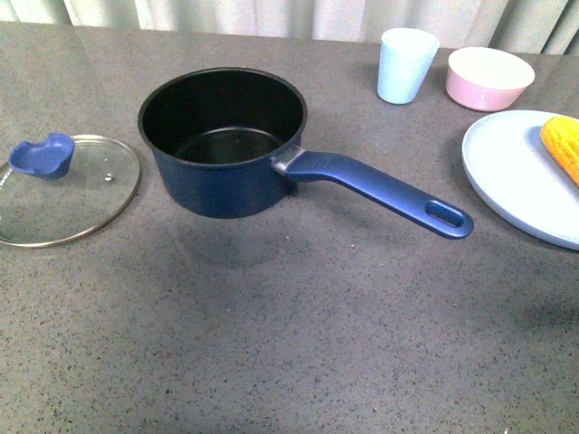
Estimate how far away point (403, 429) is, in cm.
26.5
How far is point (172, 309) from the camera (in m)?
0.318
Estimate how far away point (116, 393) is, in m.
0.274
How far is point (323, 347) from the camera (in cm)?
30.0
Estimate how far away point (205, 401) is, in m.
0.271
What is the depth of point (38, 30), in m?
0.673
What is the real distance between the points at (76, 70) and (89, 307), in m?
0.438
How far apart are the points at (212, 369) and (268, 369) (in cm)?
4.6
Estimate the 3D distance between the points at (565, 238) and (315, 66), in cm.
44.4
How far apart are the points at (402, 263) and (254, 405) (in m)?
0.190
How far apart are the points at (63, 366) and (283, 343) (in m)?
0.180
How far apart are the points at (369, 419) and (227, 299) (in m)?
0.153
